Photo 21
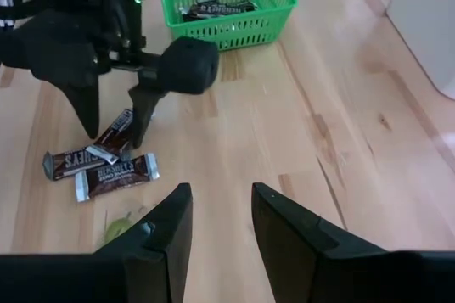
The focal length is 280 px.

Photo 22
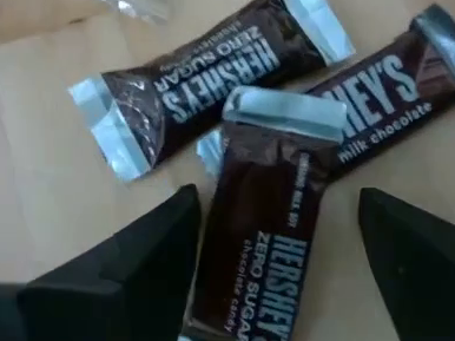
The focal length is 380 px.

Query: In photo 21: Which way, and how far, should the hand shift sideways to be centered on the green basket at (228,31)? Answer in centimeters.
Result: right 2.1
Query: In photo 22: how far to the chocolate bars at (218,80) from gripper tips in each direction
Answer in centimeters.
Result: left 1.8, up 3.3, forward 0.9
